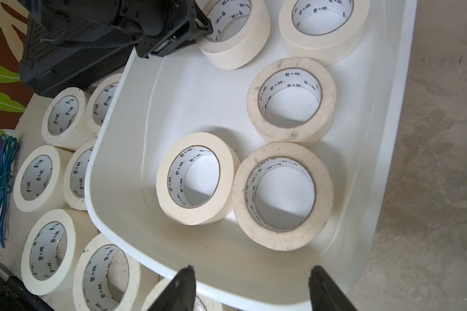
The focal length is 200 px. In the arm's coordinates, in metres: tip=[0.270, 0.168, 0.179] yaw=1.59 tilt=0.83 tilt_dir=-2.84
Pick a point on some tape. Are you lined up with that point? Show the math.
Tape: pixel (328, 101)
Where the gripper would land, going straight down: (289, 253)
Gap right in the picture ≈ 0.058 m
Gap up in the picture ≈ 0.161 m
Picture right, in the arm's axes = (cos(yaw), sin(yaw)) = (cos(1.59), sin(1.59)) = (-0.019, 1.000)
Picture up, in the arm's axes = (-sin(yaw), cos(yaw)) = (-1.000, -0.019)
Move = gap right × picture right + gap up × picture up = 0.058 × (-0.019, 1.000) + 0.161 × (-1.000, -0.019) = (-0.162, 0.055) m
Target = tip + move = (0.270, 0.168) + (-0.162, 0.055) = (0.108, 0.223) m
Length of the move = √((-0.162)² + 0.055²) = 0.171 m
Lined up (within 0.02 m)? 0.171 ≥ 0.02, so no
